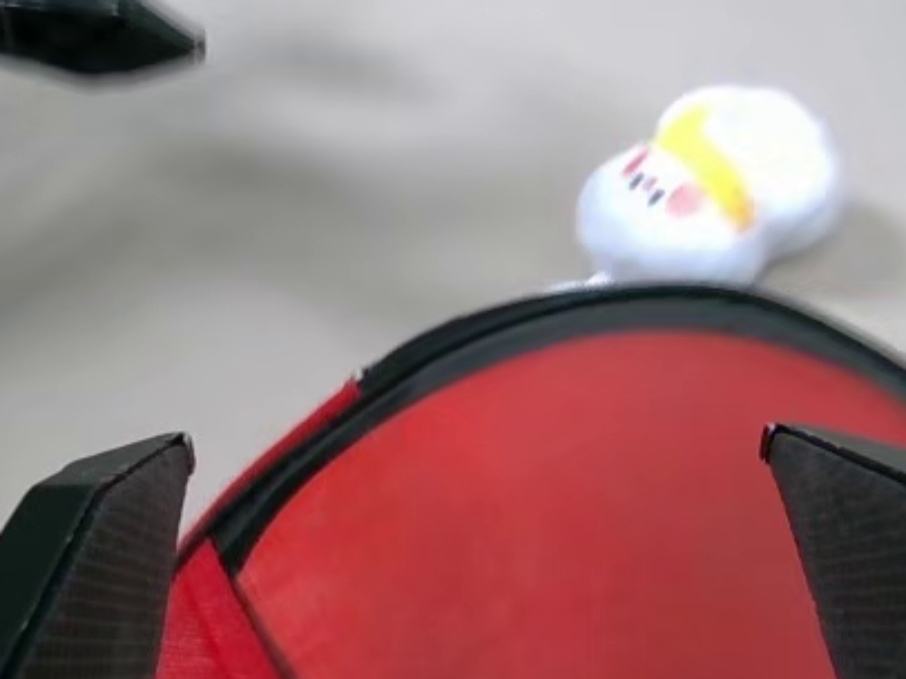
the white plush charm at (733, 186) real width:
6.6 cm
